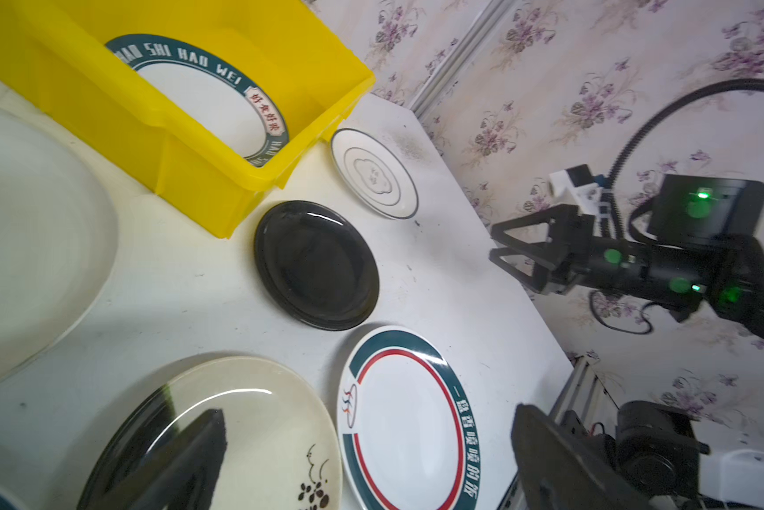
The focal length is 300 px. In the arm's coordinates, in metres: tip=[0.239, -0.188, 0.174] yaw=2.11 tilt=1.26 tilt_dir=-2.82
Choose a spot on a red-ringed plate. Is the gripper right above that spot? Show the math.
Red-ringed plate: at (405, 429)
Spot straight below the gripper: (228, 485)
Error right in the picture ≈ 0.159 m
Error up in the picture ≈ 0.052 m
Picture right, in the arm's axes = (cos(yaw), sin(yaw)) = (cos(2.11), sin(2.11)) = (-0.513, 0.858)
Picture up, in the arm's axes = (-sin(yaw), cos(yaw)) = (-0.858, -0.513)
Move = error right · picture right + error up · picture up = 0.159 · (-0.513, 0.858) + 0.052 · (-0.858, -0.513) = (-0.126, 0.110) m
Goal = tip + move = (0.239, -0.188) + (-0.126, 0.110) = (0.113, -0.078) m
Distance to move = √((-0.126)² + 0.110²) = 0.167 m
Lined up (within 0.02 m)? 0.167 ≥ 0.02, so no
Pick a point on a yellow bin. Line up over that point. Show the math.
Yellow bin: at (91, 102)
Spot straight below the gripper: (228, 485)
Error right in the picture ≈ -0.171 m
Error up in the picture ≈ 0.195 m
Picture right, in the arm's axes = (cos(yaw), sin(yaw)) = (cos(2.11), sin(2.11)) = (-0.513, 0.858)
Picture up, in the arm's axes = (-sin(yaw), cos(yaw)) = (-0.858, -0.513)
Move = error right · picture right + error up · picture up = -0.171 · (-0.513, 0.858) + 0.195 · (-0.858, -0.513) = (-0.080, -0.247) m
Goal = tip + move = (0.239, -0.188) + (-0.080, -0.247) = (0.159, -0.435) m
Distance to move = √((-0.080)² + (-0.247)²) = 0.260 m
Lined up already (within 0.02 m)? 0.260 ≥ 0.02, so no
